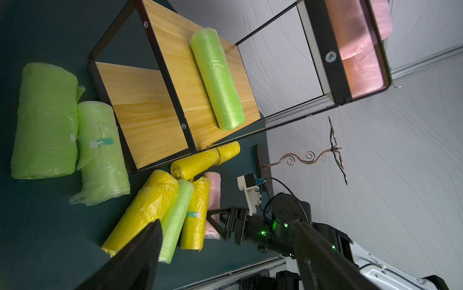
(1) In the wrist camera's frame, what's the left/right, up/down and forward/back translation from the lime green roll at <205, 42> to the yellow roll at <193, 228>?
Solution: left by 3.9 centimetres, down by 30.5 centimetres and forward by 10.2 centimetres
(2) Quick one: is the outer pink roll at <211, 234> closer to the lens than the lime green roll at <205, 42>, or farther?
Solution: farther
(3) Down or up in the picture: which way must the outer pink roll at <211, 234> go to end up at the lime green roll at <205, 42>?
Solution: up
(4) Is the lime green roll at <205, 42> more than 10 centimetres wide from edge to edge? Yes or no?
Solution: no
